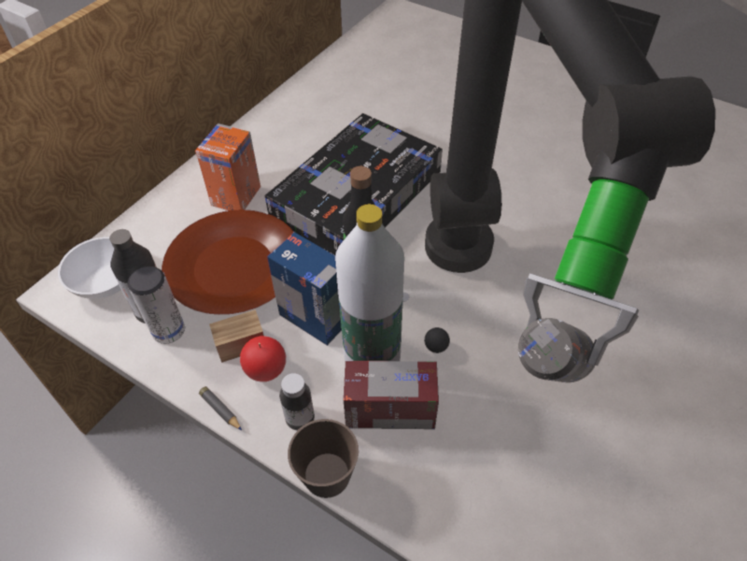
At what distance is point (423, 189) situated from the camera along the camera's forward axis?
4.104 ft

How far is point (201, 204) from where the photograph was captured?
123.2cm

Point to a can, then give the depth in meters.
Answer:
(156,304), 0.956 meters

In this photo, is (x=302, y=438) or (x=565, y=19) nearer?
(x=565, y=19)

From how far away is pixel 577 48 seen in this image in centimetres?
67.0

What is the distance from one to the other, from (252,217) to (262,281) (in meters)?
0.14

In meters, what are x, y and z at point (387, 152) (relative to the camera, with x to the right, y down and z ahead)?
(0.025, -0.239, 1.228)

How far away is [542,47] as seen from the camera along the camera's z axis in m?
1.55

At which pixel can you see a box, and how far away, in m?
(390, 395), 0.882 m

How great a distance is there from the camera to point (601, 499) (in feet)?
2.87

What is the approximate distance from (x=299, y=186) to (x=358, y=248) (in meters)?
0.41

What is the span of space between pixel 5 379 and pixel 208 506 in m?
0.71

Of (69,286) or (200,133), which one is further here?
(200,133)

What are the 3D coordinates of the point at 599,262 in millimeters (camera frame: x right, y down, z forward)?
(225, -18, 651)

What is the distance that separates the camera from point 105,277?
1.12m

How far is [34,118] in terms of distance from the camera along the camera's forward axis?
1175 mm

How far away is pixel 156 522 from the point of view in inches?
60.81

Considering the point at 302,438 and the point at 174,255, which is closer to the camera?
the point at 302,438

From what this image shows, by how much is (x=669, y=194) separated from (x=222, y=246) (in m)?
0.83
